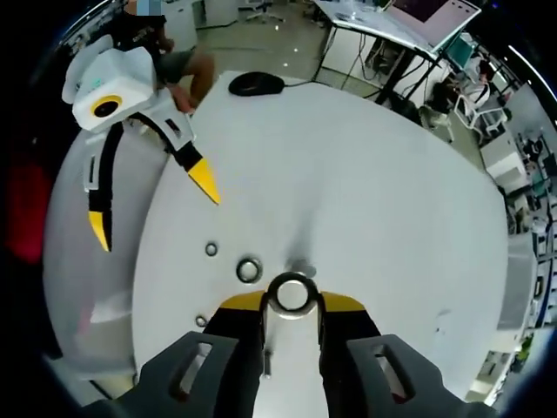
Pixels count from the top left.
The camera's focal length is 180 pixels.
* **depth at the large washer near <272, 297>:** 11.8cm.
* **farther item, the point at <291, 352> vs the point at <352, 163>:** The point at <352, 163>.
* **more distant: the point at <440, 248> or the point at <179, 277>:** The point at <440, 248>.
